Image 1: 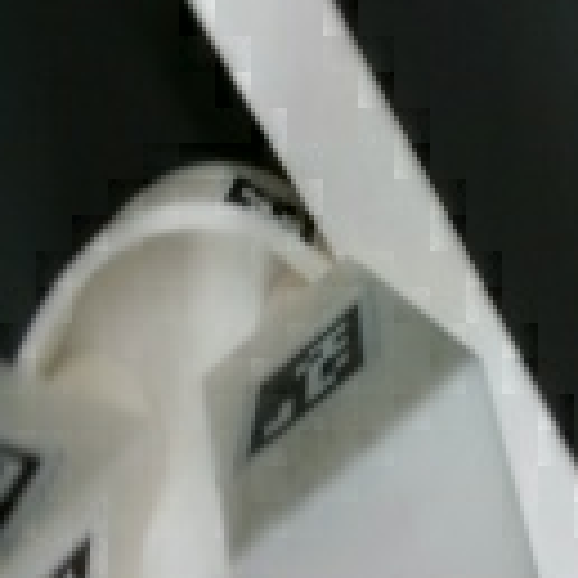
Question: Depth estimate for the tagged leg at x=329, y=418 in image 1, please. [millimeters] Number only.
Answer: 100

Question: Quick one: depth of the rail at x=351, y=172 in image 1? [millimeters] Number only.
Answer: 148

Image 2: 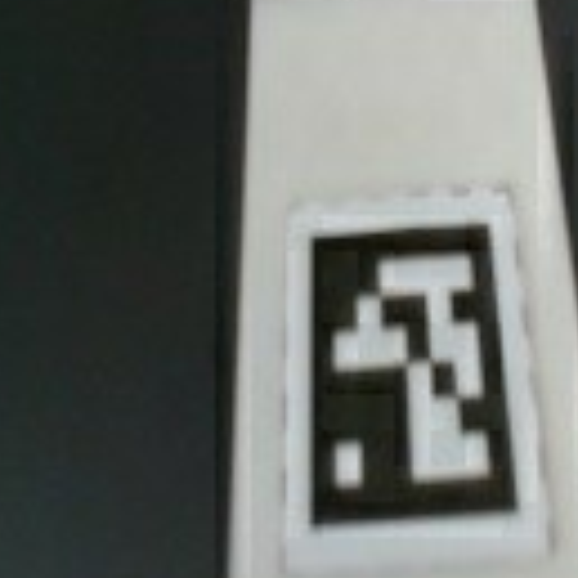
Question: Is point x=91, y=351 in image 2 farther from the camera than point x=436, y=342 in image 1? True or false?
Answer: True

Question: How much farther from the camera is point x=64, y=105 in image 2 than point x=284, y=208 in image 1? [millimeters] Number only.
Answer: 38

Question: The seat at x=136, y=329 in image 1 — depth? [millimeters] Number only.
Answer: 179

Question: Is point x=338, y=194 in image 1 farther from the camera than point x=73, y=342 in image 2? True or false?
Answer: False

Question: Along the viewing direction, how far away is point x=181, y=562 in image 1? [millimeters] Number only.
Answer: 187

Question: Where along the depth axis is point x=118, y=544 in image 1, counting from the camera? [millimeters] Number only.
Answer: 152

